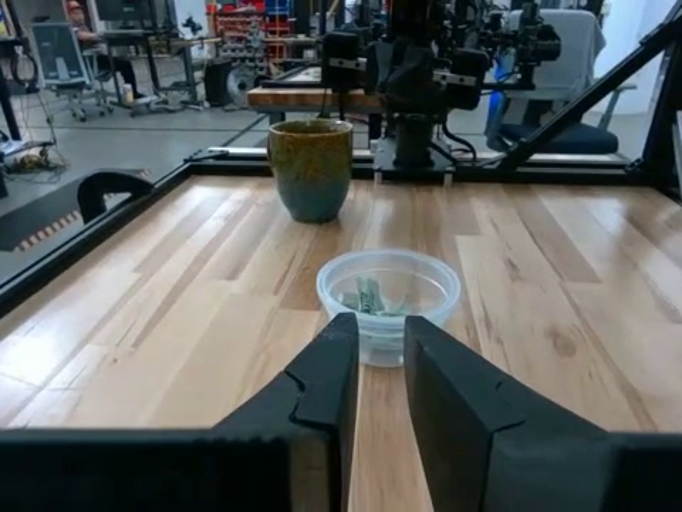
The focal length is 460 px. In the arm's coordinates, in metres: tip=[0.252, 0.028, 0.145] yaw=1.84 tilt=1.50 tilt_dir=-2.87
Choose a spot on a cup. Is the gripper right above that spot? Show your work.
Cup: at (387, 302)
Where the gripper would land: below the picture
Offset right in the picture ≈ 0.022 m
Offset up in the picture ≈ 0.261 m
Picture right, in the arm's axes = (cos(yaw), sin(yaw)) = (cos(1.84), sin(1.84)) = (-0.266, 0.964)
Picture up, in the arm's axes = (-sin(yaw), cos(yaw)) = (-0.964, -0.266)
Move = offset right × picture right + offset up × picture up = 0.022 × (-0.266, 0.964) + 0.261 × (-0.964, -0.266) = (-0.257, -0.048) m
New position = tip + move = (0.252, 0.028) + (-0.257, -0.048) = (-0.005, -0.020) m
Length of the move = √((-0.257)² + (-0.048)²) = 0.261 m
Lined up (within 0.02 m)? 0.261 ≥ 0.02, so no
